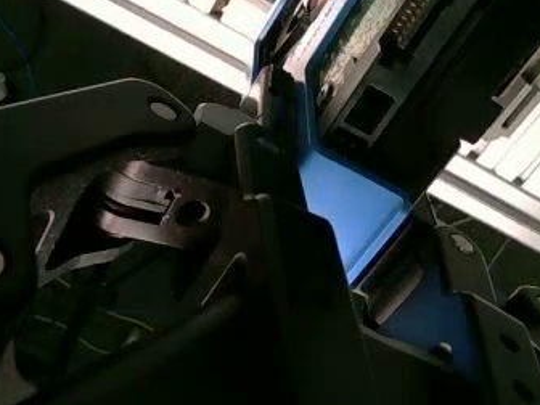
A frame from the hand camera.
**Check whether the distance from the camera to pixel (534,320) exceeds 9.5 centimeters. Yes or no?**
Yes.

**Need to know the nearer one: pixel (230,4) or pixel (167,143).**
pixel (167,143)

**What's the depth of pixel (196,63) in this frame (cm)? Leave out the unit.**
40.6

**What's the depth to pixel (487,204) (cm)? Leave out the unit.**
45.4

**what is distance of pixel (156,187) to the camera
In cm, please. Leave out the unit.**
10.8

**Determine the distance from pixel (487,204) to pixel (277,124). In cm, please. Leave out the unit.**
34.9

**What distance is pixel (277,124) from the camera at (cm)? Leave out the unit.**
14.2

